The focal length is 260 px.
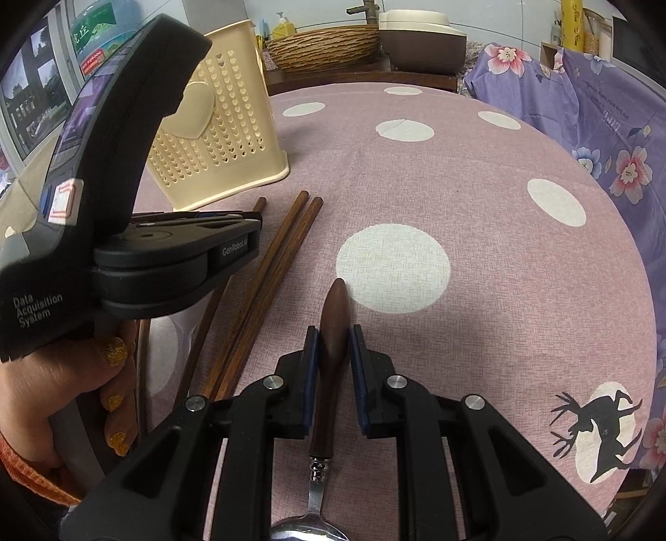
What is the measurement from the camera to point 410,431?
0.179 feet

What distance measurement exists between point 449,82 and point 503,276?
62.8cm

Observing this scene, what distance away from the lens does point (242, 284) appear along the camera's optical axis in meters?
0.162

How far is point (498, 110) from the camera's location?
0.993 feet

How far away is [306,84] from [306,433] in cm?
76.8

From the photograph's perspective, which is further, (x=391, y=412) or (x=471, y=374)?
(x=471, y=374)

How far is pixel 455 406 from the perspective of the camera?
6.7 centimetres

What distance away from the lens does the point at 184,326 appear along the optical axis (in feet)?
0.489

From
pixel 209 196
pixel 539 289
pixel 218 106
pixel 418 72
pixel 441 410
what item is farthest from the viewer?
pixel 418 72

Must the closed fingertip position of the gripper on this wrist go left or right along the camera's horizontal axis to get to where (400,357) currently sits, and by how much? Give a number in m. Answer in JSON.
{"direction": "right", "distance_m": 0.032}

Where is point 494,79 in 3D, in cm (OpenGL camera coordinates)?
(40.6, 47.7, -41.4)

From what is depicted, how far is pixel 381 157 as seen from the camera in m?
0.231

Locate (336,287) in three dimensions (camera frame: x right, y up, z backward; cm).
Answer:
(0.1, -1.0, -14.0)

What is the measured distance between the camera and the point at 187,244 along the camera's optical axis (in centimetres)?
6.3

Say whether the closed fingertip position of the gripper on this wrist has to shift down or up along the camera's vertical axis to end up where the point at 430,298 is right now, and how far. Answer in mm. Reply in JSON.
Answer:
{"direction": "up", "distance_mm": 20}

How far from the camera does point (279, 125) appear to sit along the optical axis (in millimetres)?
332

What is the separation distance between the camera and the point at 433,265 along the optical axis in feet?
0.491

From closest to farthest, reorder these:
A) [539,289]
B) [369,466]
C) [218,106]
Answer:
1. [369,466]
2. [539,289]
3. [218,106]

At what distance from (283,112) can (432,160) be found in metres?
0.285

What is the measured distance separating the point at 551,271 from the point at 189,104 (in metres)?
0.297

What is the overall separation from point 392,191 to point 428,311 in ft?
0.351

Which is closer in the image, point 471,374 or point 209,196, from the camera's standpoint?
point 471,374

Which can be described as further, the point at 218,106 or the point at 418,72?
the point at 418,72

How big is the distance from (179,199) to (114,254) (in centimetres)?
20.9

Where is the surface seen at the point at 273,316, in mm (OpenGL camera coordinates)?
(-35, -28, -145)

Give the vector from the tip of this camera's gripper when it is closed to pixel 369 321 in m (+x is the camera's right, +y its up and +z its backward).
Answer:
(0.018, 0.008, -0.006)

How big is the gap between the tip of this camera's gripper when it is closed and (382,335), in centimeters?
2.4
